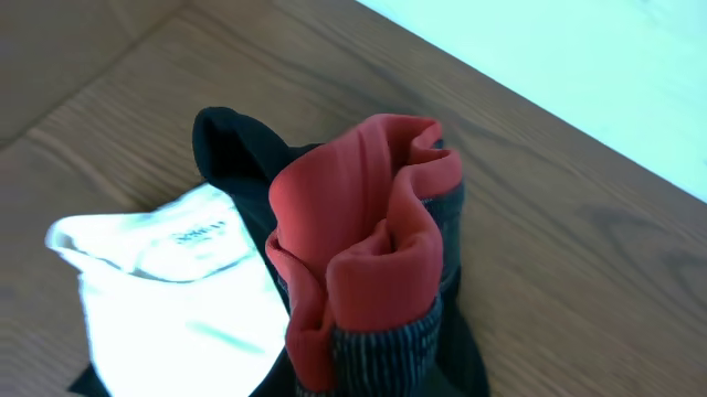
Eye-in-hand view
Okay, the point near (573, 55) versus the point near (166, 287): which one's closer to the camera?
The point near (166, 287).
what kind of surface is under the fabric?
a brown wood-grain surface
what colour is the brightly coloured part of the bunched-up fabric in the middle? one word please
red
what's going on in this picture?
a bunched-up piece of red and dark fabric is in front of the camera, with a white cloth-like item and a wood-grain surface behind it.
